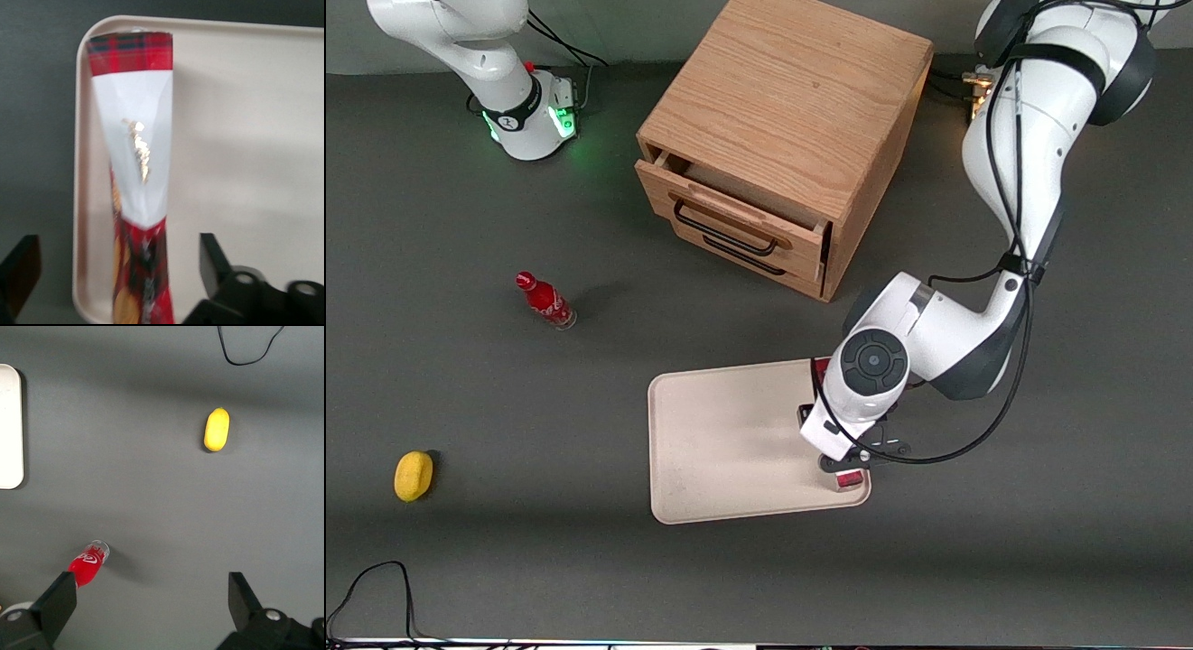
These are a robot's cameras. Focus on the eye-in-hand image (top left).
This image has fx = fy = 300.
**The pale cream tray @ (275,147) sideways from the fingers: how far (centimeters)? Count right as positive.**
12.7

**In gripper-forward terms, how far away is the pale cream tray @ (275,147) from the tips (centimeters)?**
9.0

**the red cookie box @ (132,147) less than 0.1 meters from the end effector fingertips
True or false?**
true

